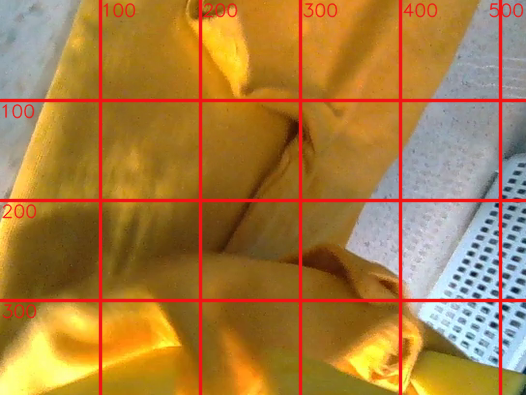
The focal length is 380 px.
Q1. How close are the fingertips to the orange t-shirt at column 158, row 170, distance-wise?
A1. about 0.08 m

